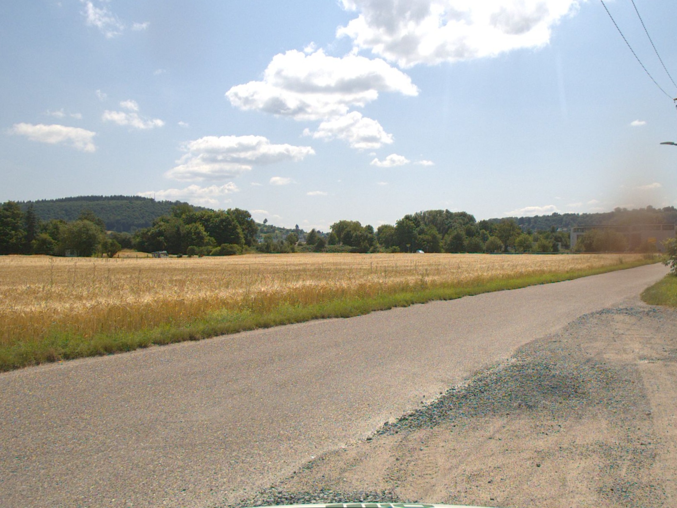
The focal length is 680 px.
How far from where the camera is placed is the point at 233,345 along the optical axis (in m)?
10.2

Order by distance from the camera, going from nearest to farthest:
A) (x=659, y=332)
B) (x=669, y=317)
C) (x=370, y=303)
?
(x=659, y=332) → (x=669, y=317) → (x=370, y=303)

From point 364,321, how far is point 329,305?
2407 millimetres

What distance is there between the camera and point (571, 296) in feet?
65.8

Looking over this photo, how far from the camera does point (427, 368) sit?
8.63 metres

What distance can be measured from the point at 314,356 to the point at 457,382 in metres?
2.07

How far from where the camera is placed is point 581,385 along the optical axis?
730 centimetres

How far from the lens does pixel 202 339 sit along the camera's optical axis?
10762 millimetres

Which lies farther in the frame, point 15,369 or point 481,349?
point 481,349

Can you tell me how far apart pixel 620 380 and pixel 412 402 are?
7.95ft

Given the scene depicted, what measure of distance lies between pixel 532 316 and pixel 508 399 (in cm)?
838

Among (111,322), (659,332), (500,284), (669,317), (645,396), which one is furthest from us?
(500,284)

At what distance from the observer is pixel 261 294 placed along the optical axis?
14909mm

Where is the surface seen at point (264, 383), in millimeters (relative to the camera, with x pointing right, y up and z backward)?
(-795, -1319, -7322)

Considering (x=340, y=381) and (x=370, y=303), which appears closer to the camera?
(x=340, y=381)

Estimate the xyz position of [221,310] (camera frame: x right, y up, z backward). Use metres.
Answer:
(-2.15, -0.99, -12.64)

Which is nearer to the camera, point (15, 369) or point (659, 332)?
point (15, 369)

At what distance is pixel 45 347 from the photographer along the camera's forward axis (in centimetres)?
858

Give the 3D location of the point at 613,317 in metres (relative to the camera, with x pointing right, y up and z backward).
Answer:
(5.85, -1.28, -14.49)

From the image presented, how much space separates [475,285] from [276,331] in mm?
12671

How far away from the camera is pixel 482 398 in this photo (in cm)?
683

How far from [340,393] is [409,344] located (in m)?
3.42

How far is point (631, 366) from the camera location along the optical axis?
8.46 m
